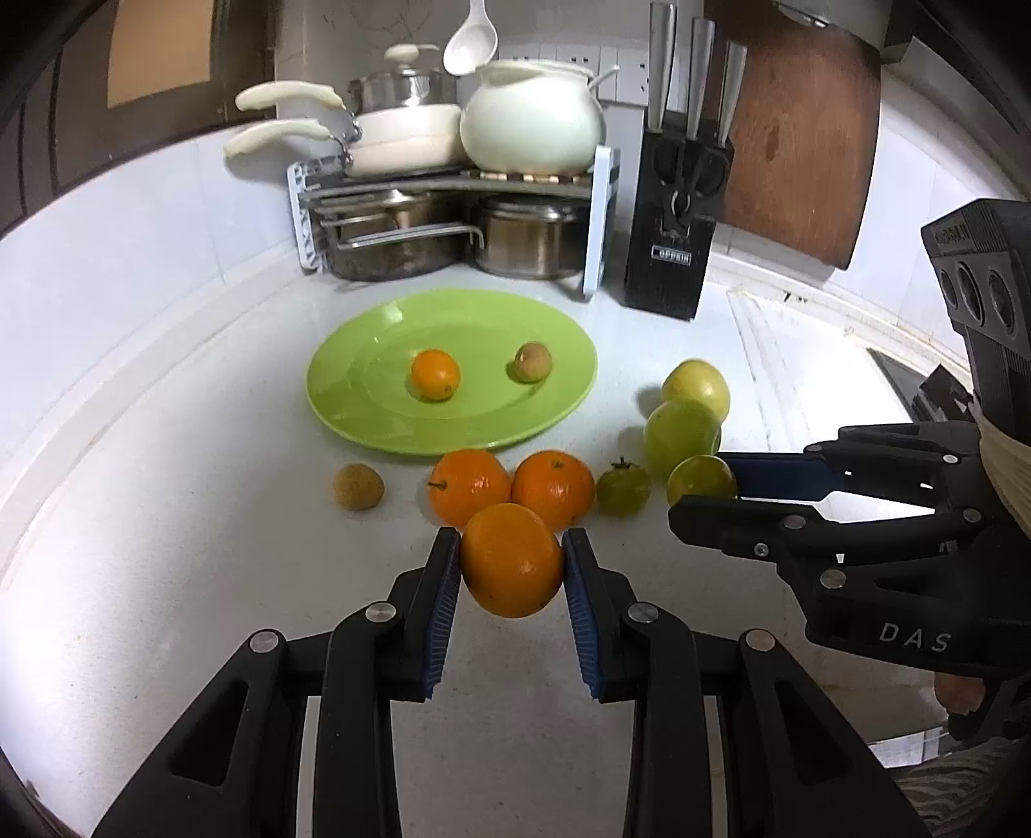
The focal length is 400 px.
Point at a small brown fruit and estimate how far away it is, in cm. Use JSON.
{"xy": [533, 361], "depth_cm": 27.3}
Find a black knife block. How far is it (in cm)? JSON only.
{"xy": [673, 231], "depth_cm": 33.9}
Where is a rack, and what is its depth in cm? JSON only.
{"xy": [450, 186], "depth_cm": 34.8}
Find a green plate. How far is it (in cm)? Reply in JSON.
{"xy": [361, 412], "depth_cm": 24.7}
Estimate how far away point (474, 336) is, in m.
0.337
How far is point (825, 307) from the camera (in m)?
0.442
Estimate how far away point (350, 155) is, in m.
0.361
